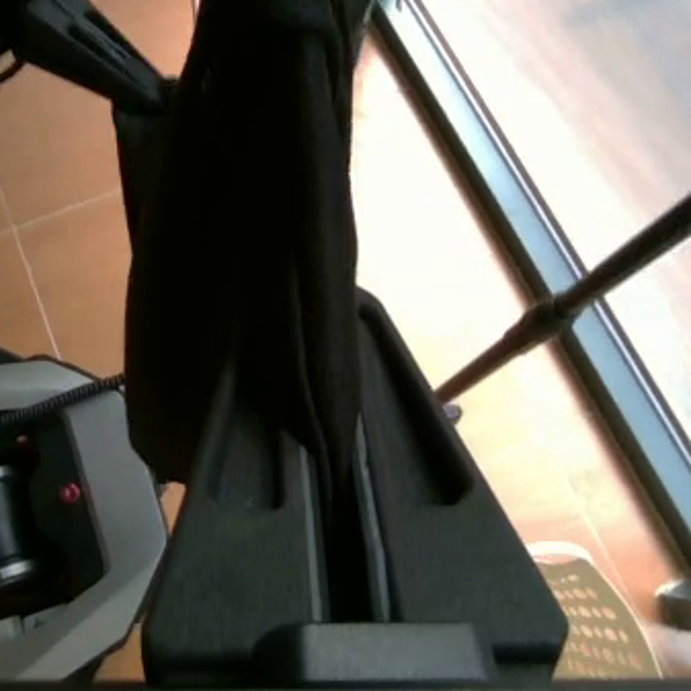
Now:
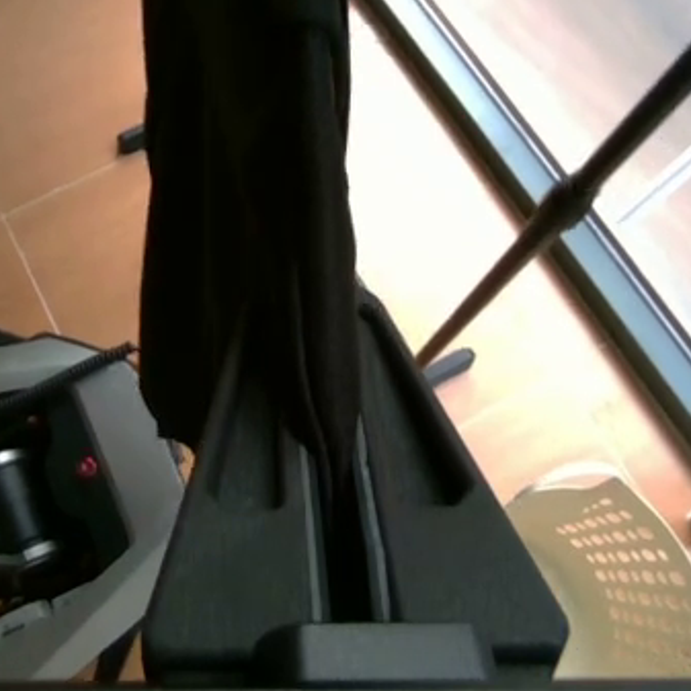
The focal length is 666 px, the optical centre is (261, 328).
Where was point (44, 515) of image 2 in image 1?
[24, 535]
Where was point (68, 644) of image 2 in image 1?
[37, 665]
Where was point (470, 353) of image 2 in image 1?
[458, 410]
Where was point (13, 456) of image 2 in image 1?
[0, 473]
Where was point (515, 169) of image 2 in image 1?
[519, 230]
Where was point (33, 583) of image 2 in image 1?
[8, 599]
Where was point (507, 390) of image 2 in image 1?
[491, 449]
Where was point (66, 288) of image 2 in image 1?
[68, 306]
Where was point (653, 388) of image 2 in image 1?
[634, 461]
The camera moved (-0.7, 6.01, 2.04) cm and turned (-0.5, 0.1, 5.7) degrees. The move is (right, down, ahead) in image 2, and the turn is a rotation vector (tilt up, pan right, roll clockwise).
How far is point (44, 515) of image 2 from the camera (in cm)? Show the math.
Match in image 1: (24, 535)
Lens distortion: small
Without the rotation = (24, 535) rotated by (0.5, -0.1, -5.7) degrees = (45, 551)
Parallax in y = 551 - 515 = 36 px
Pixels from centre = 551 - 328 = 223 px
Depth = (focal length * move down - pixels from centre * move ahead) / parallax = (666 * 6.01 - 223 * 2.04) / 36 = (4002.66 - 454.92) / 36 = 3547.74 / 36 = 98.5 cm
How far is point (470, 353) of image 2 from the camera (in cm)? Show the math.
Match in image 1: (458, 410)
Lens distortion: small
Without the rotation = (458, 410) rotated by (0.5, -0.1, -5.7) degrees = (463, 384)
Parallax in y = 384 - 353 = 31 px
Pixels from centre = 384 - 328 = 56 px
Depth = (focal length * move down - pixels from centre * move ahead) / parallax = (666 * 6.01 - 56 * 2.04) / 31 = (4002.66 - 114.24) / 31 = 3888.42 / 31 = 125.4 cm
